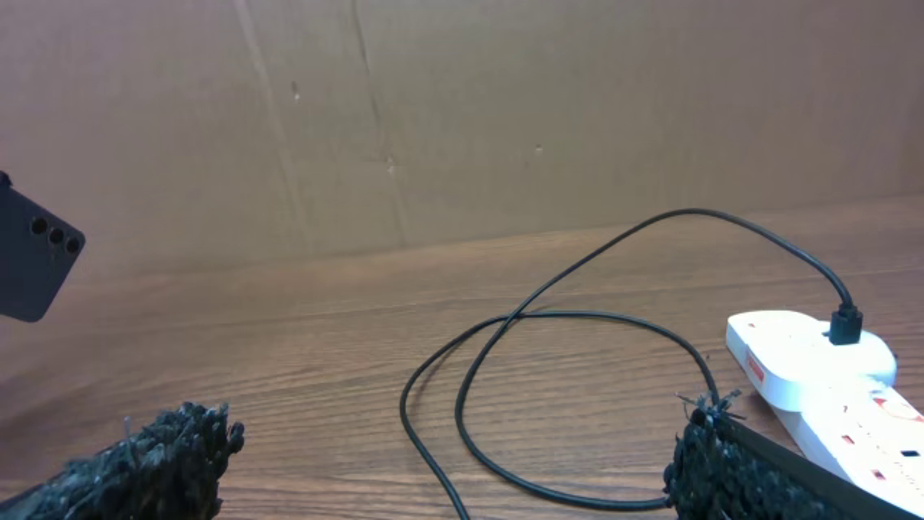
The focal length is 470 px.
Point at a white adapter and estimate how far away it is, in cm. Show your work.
Position in the image: (823, 382)
Edge pixels: (795, 439), (895, 366)
Apparent size = √((895 − 795)² + (439 − 366)²) = 124 px
True size ≈ 6.6 cm
Depth = focal length × true size / apparent size = 470 × 6.6 / 124 = 25.0 cm
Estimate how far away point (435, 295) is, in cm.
52.2
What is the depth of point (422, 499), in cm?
29.2
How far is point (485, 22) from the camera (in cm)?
53.1
